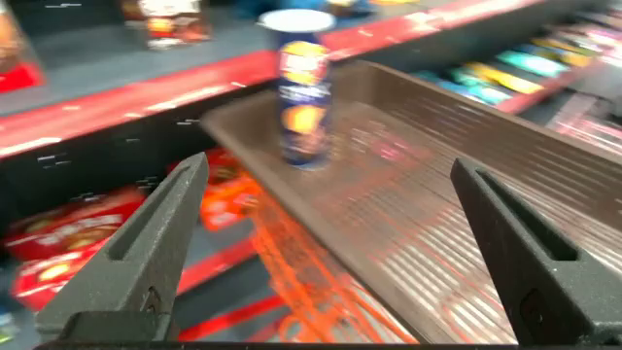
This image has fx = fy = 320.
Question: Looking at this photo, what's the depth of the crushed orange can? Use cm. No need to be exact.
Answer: I can't answer that: there isn't a crushed orange can in the photo.

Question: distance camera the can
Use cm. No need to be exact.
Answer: around 37 cm

